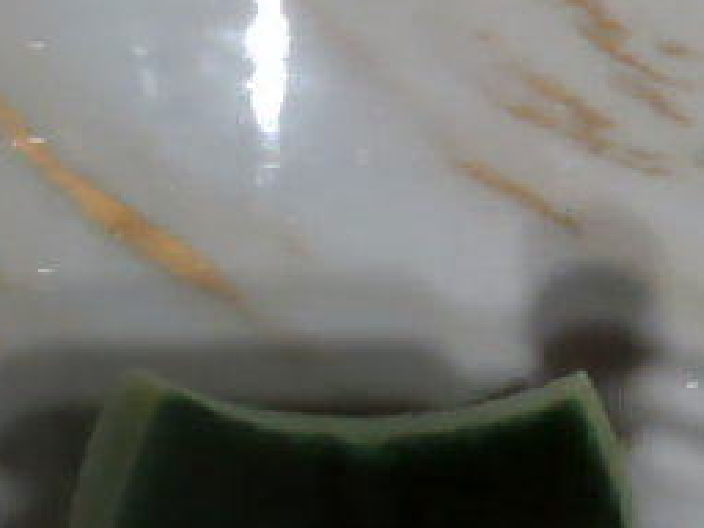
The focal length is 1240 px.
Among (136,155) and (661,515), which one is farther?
(661,515)

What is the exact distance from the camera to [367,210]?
0.862 ft

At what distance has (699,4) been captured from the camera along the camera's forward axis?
0.892ft

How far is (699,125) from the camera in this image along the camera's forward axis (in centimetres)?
27.3

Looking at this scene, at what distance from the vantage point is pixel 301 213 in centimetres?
26.1

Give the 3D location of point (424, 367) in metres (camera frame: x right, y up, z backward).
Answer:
(0.015, -0.022, -0.266)

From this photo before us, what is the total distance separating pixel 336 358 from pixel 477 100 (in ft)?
0.201

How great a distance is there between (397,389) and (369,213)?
0.037 metres

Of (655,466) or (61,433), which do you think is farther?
(655,466)

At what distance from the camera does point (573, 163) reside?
0.269 meters

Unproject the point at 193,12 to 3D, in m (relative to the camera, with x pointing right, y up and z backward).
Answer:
(-0.032, 0.052, -0.255)

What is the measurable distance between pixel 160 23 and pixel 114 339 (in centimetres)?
6.6

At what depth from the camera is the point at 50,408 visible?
25.4 centimetres

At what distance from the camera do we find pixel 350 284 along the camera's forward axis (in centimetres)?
26.3

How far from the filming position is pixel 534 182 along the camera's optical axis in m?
0.268

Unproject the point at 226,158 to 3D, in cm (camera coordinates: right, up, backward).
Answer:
(-2.6, 2.2, -25.8)

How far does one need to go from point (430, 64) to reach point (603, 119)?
0.038 meters

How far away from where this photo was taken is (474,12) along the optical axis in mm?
264

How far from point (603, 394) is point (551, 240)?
0.113ft

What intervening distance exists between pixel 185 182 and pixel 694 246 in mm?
107

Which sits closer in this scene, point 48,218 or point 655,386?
point 48,218
